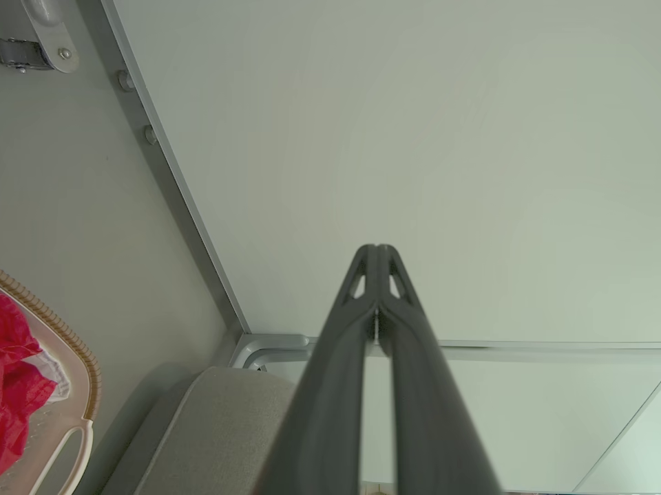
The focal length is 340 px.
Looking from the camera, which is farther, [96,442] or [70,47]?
[96,442]

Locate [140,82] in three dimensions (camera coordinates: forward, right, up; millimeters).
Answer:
(581, -321, 280)

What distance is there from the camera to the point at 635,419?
83.9 centimetres

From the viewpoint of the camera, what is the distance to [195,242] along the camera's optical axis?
0.840 m

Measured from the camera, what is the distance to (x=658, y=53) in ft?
1.262

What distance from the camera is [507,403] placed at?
2.956ft

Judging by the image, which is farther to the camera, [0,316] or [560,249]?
[560,249]

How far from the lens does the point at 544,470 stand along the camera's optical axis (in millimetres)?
1094

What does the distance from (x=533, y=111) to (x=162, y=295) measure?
30.53 inches

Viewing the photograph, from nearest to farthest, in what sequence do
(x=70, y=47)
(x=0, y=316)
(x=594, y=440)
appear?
(x=0, y=316)
(x=70, y=47)
(x=594, y=440)

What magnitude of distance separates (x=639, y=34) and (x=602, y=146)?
15.8 cm

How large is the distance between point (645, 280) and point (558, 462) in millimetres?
824

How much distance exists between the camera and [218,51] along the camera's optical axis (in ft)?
1.724

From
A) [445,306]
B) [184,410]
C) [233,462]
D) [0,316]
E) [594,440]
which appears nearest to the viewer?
[0,316]

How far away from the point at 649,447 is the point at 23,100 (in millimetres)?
1673

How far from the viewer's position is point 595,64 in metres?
0.412

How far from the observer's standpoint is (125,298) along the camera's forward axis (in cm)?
64.5

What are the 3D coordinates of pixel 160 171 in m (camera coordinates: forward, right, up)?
(0.727, -0.353, 0.160)

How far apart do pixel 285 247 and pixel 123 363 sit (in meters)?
0.361

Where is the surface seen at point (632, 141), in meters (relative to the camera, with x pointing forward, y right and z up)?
(0.456, 0.469, 0.166)

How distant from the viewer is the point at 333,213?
2.183 ft

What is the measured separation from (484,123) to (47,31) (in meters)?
0.608

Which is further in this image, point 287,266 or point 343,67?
point 287,266
